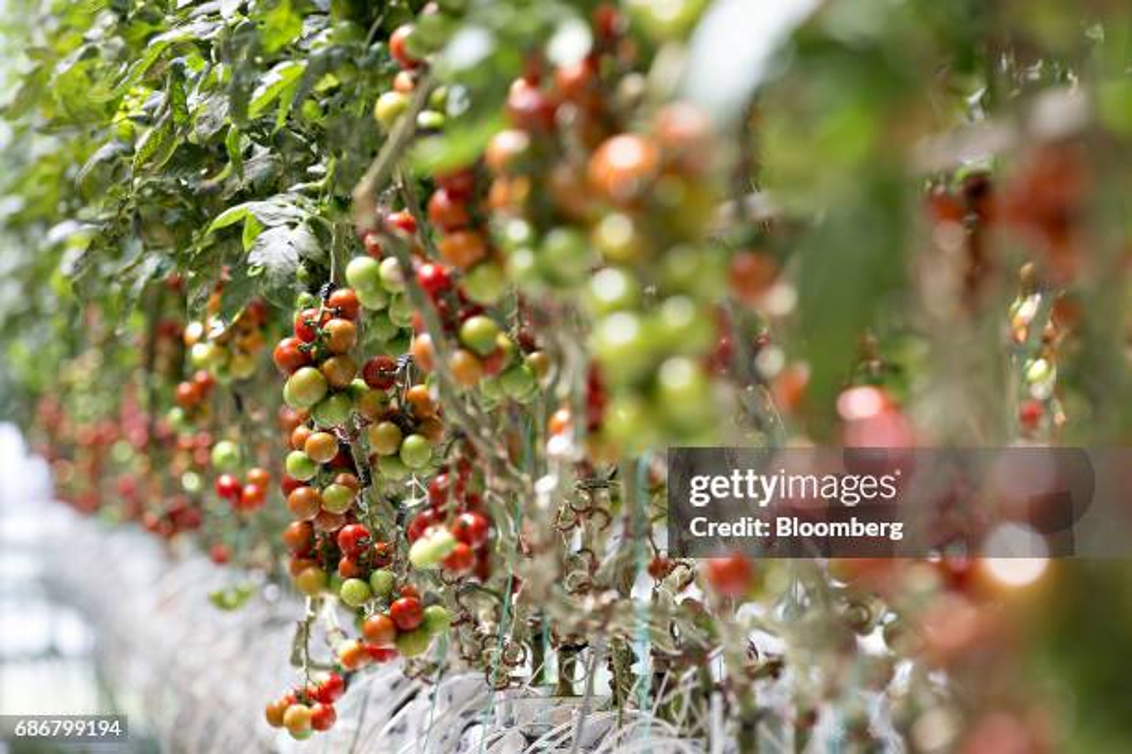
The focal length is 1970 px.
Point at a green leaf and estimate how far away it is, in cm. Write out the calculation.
Position in the image: (282, 255)
Endpoints: (263, 278), (307, 226)
Apparent span = √((307 − 263)² + (278 − 226)²) = 68 px
Actual span ≈ 5.1 cm
Depth = focal length × actual span ÷ apparent span = 1970 × 5.1 ÷ 68 = 147.8 cm
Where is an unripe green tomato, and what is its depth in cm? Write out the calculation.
Position in the image: (624, 348)
Endpoints: (616, 313), (629, 383)
Apparent span = √((629 − 616)² + (383 − 313)²) = 71 px
Actual span ≈ 3.5 cm
Depth = focal length × actual span ÷ apparent span = 1970 × 3.5 ÷ 71 = 97.1 cm
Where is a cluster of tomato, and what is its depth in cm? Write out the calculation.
Position in the image: (452, 525)
Endpoints: (450, 573), (467, 451)
Apparent span = √((467 − 450)² + (573 − 451)²) = 123 px
Actual span ≈ 8.0 cm
Depth = focal length × actual span ÷ apparent span = 1970 × 8.0 ÷ 123 = 128.1 cm
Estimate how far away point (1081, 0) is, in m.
0.931
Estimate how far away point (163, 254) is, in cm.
178.4
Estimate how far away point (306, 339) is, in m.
1.480
